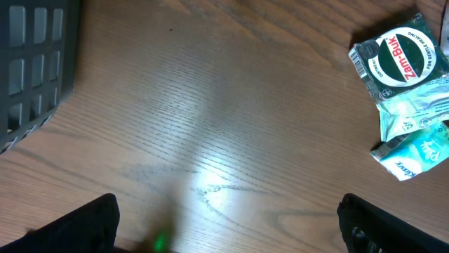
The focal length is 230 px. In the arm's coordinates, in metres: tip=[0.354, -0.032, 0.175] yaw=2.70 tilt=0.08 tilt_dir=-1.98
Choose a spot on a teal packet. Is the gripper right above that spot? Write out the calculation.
Teal packet: at (417, 152)
Going straight down, the gripper lands at: (225, 98)
Offset right in the image ≈ 0.216 m
Offset up in the image ≈ -0.049 m
Image right, in the arm's axes = (cos(yaw), sin(yaw)) = (cos(2.70), sin(2.70)) = (-0.904, 0.427)
Image up, in the arm's axes = (-sin(yaw), cos(yaw)) = (-0.427, -0.904)
Move = offset right × image right + offset up × image up = 0.216 × (-0.904, 0.427) + (-0.049) × (-0.427, -0.904) = (-0.174, 0.137) m
Goal = tip + move = (0.354, -0.032) + (-0.174, 0.137) = (0.180, 0.105) m
Distance to move = √((-0.174)² + 0.137²) = 0.221 m
Lined up (within 0.02 m)? 0.221 ≥ 0.02, so no
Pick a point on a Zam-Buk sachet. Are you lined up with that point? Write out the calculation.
Zam-Buk sachet: at (400, 63)
Going straight down, the gripper lands at: (225, 98)
Offset right in the image ≈ 0.164 m
Offset up in the image ≈ 0.046 m
Image right, in the arm's axes = (cos(yaw), sin(yaw)) = (cos(2.70), sin(2.70)) = (-0.904, 0.427)
Image up, in the arm's axes = (-sin(yaw), cos(yaw)) = (-0.427, -0.904)
Move = offset right × image right + offset up × image up = 0.164 × (-0.904, 0.427) + 0.046 × (-0.427, -0.904) = (-0.168, 0.028) m
Goal = tip + move = (0.354, -0.032) + (-0.168, 0.028) = (0.186, -0.004) m
Distance to move = √((-0.168)² + 0.028²) = 0.170 m
Lined up (within 0.02 m)? 0.170 ≥ 0.02, so no
